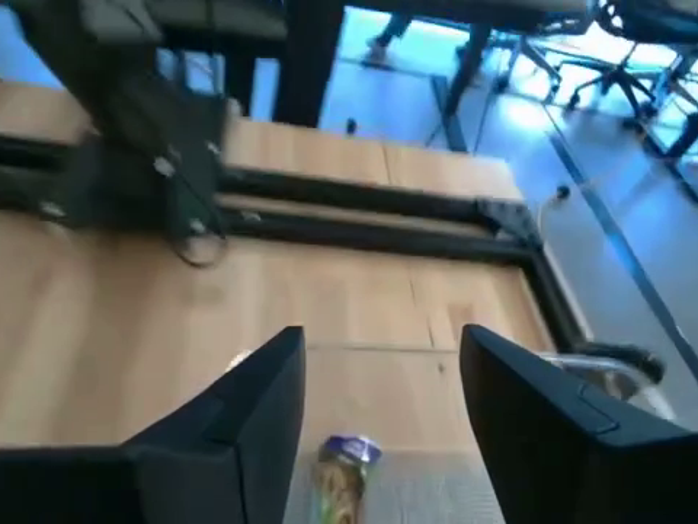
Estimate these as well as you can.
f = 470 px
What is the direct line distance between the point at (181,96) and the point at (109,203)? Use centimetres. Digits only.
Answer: 10.2
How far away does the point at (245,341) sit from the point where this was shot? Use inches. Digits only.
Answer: 13.4
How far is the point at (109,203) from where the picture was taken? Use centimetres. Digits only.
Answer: 37.1
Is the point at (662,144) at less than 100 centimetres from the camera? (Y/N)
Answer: N.
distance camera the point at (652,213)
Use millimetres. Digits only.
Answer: 2274
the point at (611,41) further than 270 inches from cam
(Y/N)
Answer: N.
